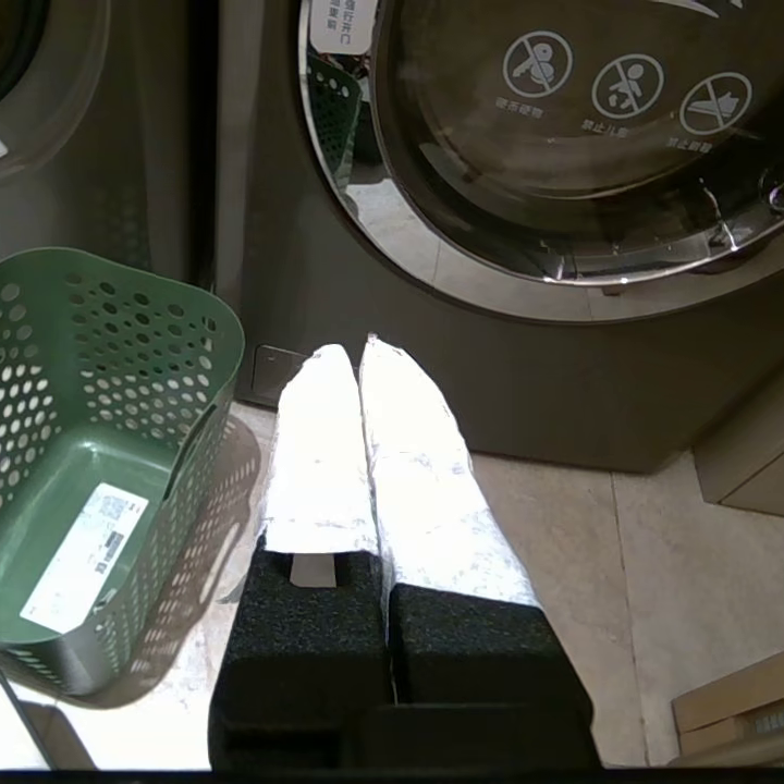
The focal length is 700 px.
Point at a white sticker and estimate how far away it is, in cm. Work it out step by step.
Location: (60, 602)
Opposite edges: (46, 626), (126, 492)
Size in pixels = √((126 − 46)² + (626 − 492)²) = 156 px
Real size ≈ 16.4 cm
Depth = focal length × real size ÷ size in pixels = 700 × 16.4 ÷ 156 = 73.6 cm
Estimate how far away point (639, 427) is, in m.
0.899
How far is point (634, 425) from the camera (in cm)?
89.6
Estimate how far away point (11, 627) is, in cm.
70.3
